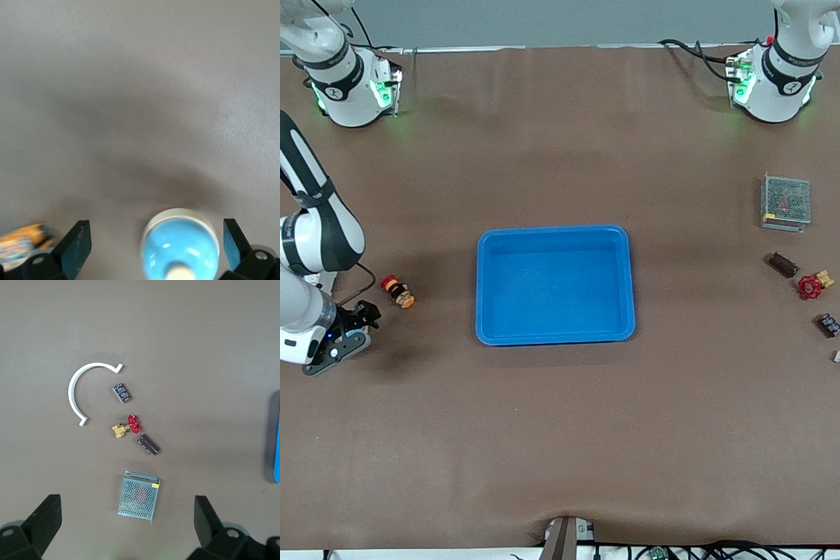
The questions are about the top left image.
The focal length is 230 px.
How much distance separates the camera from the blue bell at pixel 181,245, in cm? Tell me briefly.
It's roughly 15.4 cm from the lens.
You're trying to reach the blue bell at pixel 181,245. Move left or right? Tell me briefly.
Right, that's it.
